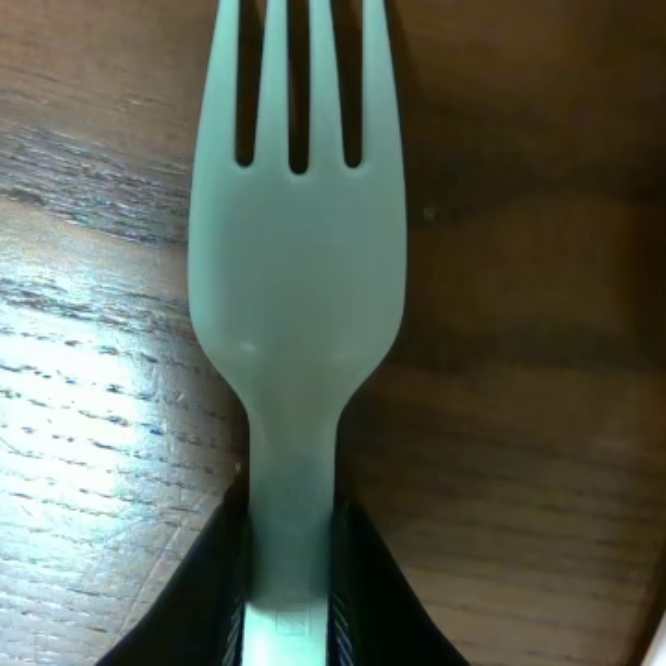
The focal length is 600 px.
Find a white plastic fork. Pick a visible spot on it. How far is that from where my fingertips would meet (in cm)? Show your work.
Where the fingertips would meet: at (283, 550), depth: about 9.5 cm
White plastic fork: at (296, 234), depth: about 7.5 cm
Forward = object depth - fingertip depth = 7.5 - 9.5 = -2.0 cm
Right of the fingertips: about 0.2 cm
Down from the fingertips: about -4.7 cm
Total distance = sqrt(forward^2 + right^2 + down^2) = sqrt((-2.0)^2 + 0.2^2 + (-4.7)^2) = 5.1 cm
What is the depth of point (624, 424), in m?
0.09
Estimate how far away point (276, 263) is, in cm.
7.6
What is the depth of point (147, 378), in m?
0.09
